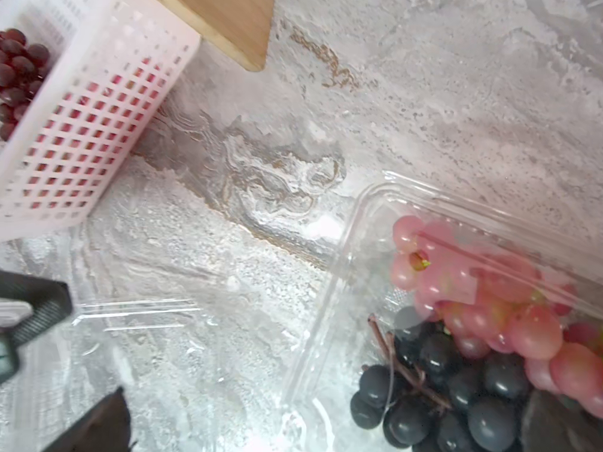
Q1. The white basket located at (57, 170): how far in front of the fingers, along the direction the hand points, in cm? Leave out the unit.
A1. 19.4

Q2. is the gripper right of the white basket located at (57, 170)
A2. yes

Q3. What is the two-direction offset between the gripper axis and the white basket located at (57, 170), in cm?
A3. left by 18.7, then down by 3.0

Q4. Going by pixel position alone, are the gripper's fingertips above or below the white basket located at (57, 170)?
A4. below

